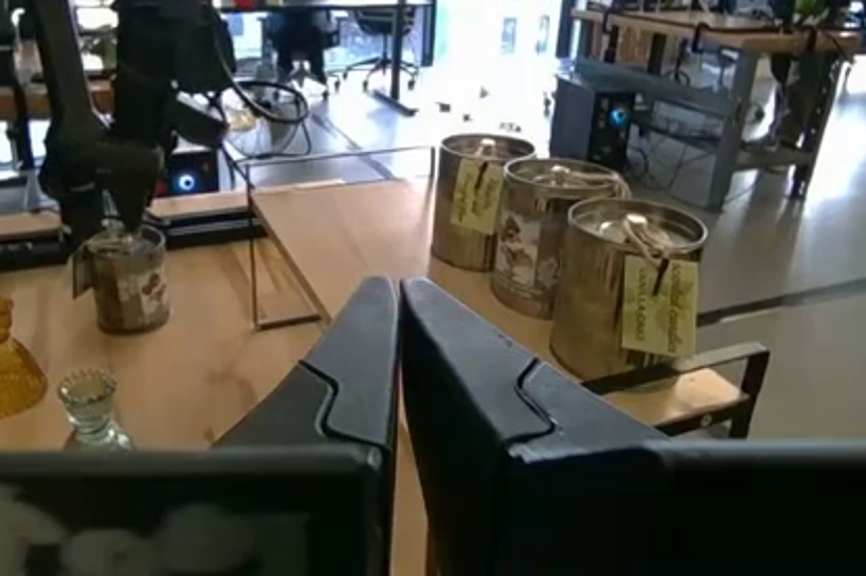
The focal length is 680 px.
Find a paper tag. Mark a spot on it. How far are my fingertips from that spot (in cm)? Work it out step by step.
Where the fingertips would meet: at (411, 311), depth ≈ 10.9 cm
Paper tag: at (656, 323), depth ≈ 35.1 cm
Ahead = object depth − fingertip depth = 35.1 − 10.9 = 24.2 cm
Right of the fingertips ≈ 15.1 cm
Down from the fingertips ≈ 4.8 cm
Straight-line distance = √(ahead² + right² + down²) = √(24.2² + 15.1² + 4.8²) = 28.9 cm
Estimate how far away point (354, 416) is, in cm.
6.3
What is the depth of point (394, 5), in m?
4.550
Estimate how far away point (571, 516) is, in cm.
4.9
